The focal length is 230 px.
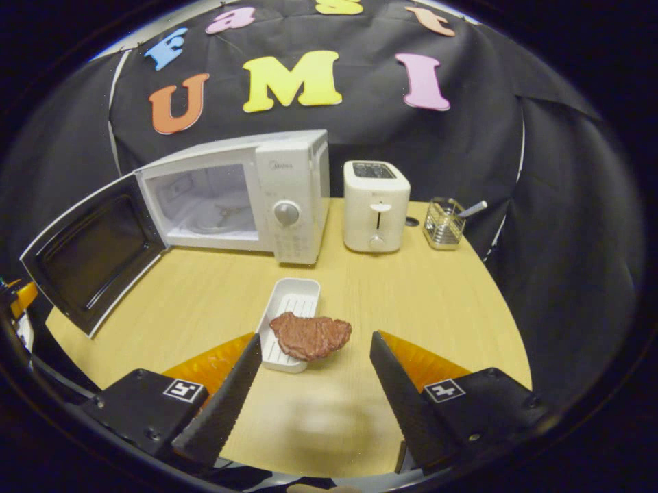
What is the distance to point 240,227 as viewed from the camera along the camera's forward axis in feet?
1.476

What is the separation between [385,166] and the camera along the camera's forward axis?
1.568ft

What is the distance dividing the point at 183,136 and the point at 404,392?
1037 mm

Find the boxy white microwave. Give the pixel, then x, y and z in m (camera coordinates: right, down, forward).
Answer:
(252,195), at (-0.130, -0.101, 0.349)

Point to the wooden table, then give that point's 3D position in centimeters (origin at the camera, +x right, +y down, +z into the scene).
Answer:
(417,301), at (14.6, 10.1, 32.7)

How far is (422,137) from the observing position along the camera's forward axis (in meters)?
0.618

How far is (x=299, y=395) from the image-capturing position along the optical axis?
0.669ft

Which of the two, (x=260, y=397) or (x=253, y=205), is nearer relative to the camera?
(x=260, y=397)

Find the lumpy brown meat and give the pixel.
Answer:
(310, 336)

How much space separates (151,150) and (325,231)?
952 mm

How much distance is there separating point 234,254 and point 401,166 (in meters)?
0.628

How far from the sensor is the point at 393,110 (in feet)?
1.904

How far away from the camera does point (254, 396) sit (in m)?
0.196

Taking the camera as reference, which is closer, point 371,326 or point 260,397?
point 260,397

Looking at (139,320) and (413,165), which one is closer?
(139,320)

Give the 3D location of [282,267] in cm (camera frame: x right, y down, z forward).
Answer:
(-8.9, 4.6, 41.0)

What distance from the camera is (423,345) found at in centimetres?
25.6

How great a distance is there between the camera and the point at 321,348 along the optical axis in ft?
0.674

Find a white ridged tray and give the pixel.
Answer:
(288, 311)

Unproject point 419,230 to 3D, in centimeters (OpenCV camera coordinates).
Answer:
(22.7, -4.6, 51.2)

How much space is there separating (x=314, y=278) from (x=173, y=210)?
41.4 cm
